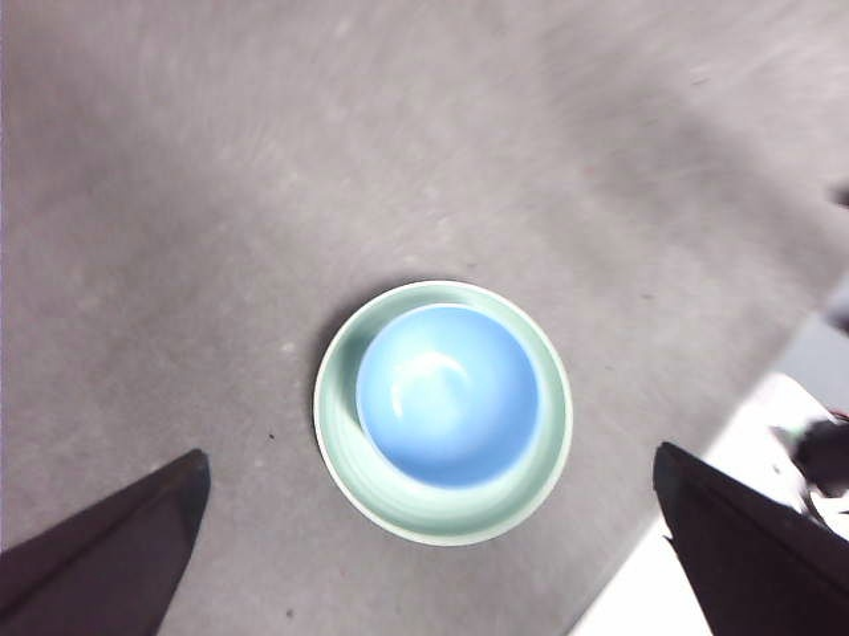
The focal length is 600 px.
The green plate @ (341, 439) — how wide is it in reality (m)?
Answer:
Just about 0.200m.
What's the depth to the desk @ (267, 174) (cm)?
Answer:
I'd estimate 50.6cm.
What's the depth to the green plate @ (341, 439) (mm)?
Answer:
Around 449mm.
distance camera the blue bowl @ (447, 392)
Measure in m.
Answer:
0.475m, roughly.
